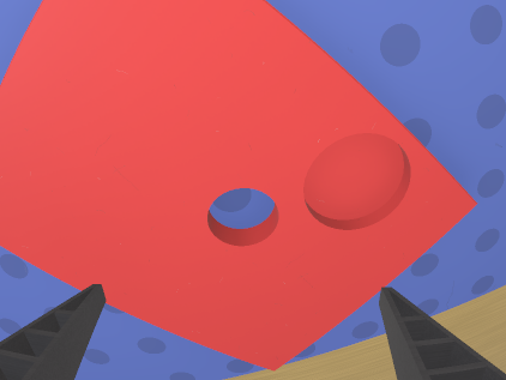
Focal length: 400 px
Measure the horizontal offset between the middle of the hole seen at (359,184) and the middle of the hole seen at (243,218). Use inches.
1.5 inches
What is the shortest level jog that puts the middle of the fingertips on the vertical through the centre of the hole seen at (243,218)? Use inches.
0.3 inches
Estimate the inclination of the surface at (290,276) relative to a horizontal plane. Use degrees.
0°
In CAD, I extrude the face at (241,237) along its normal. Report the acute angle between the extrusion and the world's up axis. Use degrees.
90°
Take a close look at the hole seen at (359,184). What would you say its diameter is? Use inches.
1.5 inches
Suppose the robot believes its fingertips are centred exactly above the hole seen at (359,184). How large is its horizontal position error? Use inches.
1.8 inches
